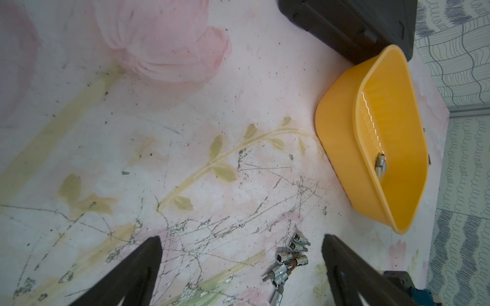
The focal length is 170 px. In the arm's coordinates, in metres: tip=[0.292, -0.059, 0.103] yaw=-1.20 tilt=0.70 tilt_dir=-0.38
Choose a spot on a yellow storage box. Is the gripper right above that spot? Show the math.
Yellow storage box: at (336, 127)
Where the gripper would land: (198, 206)
Error right in the picture ≈ 0.160 m
Error up in the picture ≈ 0.077 m
Picture right, in the arm's axes = (cos(yaw), sin(yaw)) = (cos(-1.20), sin(-1.20)) = (0.362, -0.932)
Picture up, in the arm's axes = (-sin(yaw), cos(yaw)) = (0.932, 0.362)
Move = error right * picture right + error up * picture up = 0.160 * (0.362, -0.932) + 0.077 * (0.932, 0.362) = (0.130, -0.121) m
Goal = tip + move = (0.292, -0.059) + (0.130, -0.121) = (0.422, -0.180) m
Length of the move = sqrt(0.130^2 + (-0.121)^2) = 0.178 m
Lined up (within 0.02 m)? 0.178 >= 0.02, so no
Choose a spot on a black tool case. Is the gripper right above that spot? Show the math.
Black tool case: at (352, 23)
Where the gripper would land: (198, 206)
Error right in the picture ≈ 0.169 m
Error up in the picture ≈ 0.194 m
Picture right, in the arm's axes = (cos(yaw), sin(yaw)) = (cos(-1.20), sin(-1.20)) = (0.362, -0.932)
Picture up, in the arm's axes = (-sin(yaw), cos(yaw)) = (0.932, 0.362)
Move = error right * picture right + error up * picture up = 0.169 * (0.362, -0.932) + 0.194 * (0.932, 0.362) = (0.242, -0.087) m
Goal = tip + move = (0.292, -0.059) + (0.242, -0.087) = (0.534, -0.146) m
Length of the move = sqrt(0.242^2 + (-0.087)^2) = 0.257 m
Lined up (within 0.02 m)? 0.257 >= 0.02, so no
